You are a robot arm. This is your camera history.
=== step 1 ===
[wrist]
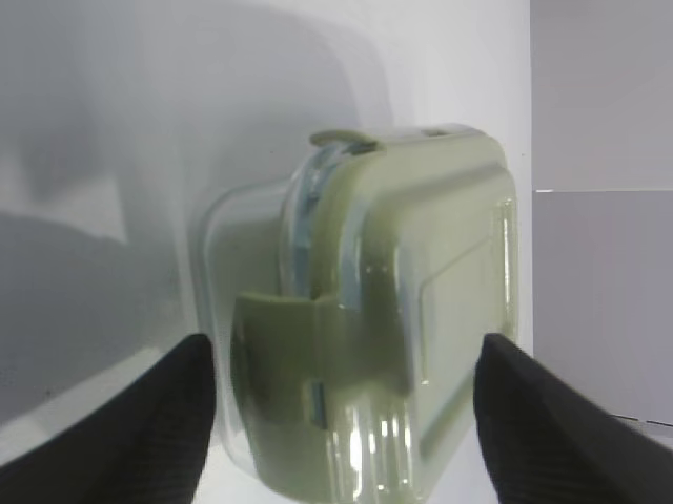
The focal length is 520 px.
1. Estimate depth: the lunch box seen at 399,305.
~4.6 in
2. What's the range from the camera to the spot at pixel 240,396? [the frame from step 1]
~4.6 in
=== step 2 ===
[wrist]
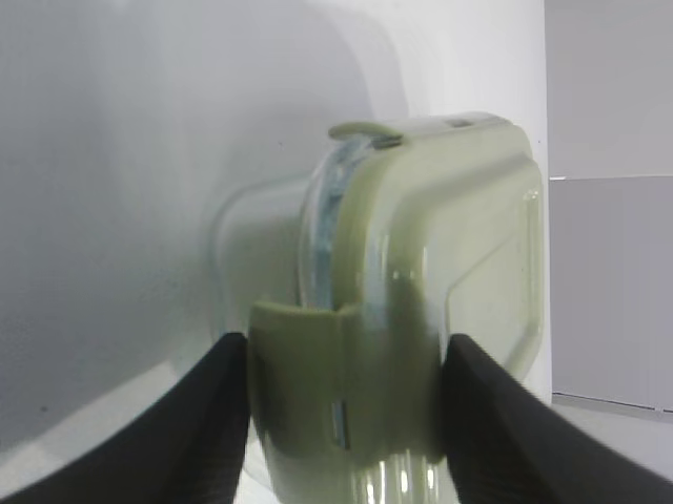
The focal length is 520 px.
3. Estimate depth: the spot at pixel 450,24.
~11.2 in
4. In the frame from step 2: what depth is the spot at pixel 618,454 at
~2.9 in
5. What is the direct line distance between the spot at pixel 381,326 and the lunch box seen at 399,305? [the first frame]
~0.3 in
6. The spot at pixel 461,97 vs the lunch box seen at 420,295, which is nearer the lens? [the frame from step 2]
the lunch box seen at 420,295
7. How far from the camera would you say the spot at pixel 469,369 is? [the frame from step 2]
~3.8 in
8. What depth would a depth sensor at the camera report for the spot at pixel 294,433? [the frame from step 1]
~4.3 in
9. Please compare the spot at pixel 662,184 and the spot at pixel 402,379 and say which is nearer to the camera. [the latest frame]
the spot at pixel 402,379
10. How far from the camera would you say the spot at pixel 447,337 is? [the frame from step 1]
~5.8 in
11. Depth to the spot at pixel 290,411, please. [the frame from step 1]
~4.3 in
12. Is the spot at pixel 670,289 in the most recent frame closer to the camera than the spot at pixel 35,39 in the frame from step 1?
nope
